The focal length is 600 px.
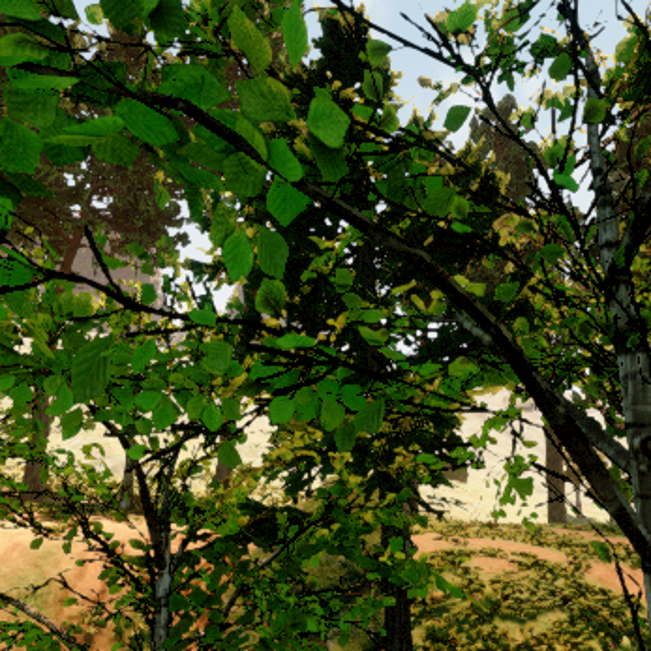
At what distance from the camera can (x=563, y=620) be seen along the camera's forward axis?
1259 cm

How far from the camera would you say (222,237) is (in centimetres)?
221

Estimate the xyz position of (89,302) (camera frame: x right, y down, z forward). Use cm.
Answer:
(-105, -10, 284)

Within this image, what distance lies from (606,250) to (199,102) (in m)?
2.02

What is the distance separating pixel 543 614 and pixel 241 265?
13.7 metres

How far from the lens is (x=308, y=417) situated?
2.63 m

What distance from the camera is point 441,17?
458cm

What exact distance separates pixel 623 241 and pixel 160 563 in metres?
3.65

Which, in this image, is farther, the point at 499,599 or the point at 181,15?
the point at 499,599

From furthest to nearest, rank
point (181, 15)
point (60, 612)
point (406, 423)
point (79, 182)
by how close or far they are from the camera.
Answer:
point (79, 182) → point (60, 612) → point (406, 423) → point (181, 15)

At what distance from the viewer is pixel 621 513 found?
2264mm

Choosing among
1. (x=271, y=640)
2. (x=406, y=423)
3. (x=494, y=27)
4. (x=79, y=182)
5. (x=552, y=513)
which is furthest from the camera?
(x=552, y=513)

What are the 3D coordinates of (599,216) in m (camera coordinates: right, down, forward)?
(1.37, -0.54, 2.88)

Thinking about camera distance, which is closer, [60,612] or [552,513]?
[60,612]

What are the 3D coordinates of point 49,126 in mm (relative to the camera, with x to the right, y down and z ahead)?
(-788, -575, 1859)

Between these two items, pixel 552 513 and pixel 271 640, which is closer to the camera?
pixel 271 640

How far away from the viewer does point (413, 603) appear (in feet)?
46.1

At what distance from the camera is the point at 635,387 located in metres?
2.55

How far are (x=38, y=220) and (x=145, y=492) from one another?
2574 cm

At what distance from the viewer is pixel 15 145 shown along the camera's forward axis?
193 cm

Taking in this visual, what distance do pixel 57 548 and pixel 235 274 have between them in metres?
14.4

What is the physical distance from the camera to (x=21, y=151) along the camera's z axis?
194 centimetres

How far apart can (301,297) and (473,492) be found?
4791 centimetres
